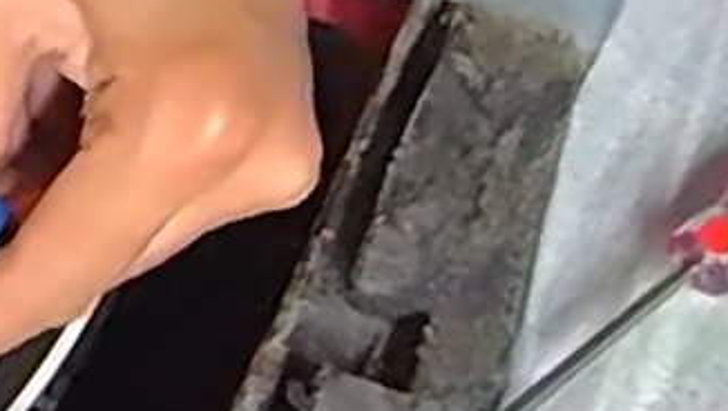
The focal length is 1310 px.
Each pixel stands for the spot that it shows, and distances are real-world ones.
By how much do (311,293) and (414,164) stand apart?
1.47 inches

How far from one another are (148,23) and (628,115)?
5.26 inches

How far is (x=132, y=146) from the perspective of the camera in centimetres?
23.0

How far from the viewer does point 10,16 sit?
0.236 m

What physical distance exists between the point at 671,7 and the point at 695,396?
0.101 m

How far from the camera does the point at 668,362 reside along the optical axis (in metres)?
0.288

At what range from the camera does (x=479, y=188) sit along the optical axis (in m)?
0.289

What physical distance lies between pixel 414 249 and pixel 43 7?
0.093 meters

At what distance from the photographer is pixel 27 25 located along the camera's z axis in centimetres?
23.9

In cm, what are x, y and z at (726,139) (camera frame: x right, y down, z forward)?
(8.7, -1.6, 31.2)

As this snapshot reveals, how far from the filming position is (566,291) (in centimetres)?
29.7

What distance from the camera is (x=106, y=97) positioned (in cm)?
23.3

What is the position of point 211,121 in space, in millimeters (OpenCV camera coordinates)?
(-26, -14, 227)

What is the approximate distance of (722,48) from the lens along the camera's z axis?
0.324 meters

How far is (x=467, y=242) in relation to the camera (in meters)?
0.284

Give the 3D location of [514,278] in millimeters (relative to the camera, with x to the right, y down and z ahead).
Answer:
(33, 16, 282)

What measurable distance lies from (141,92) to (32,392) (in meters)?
0.162

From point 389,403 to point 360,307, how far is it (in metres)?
0.033
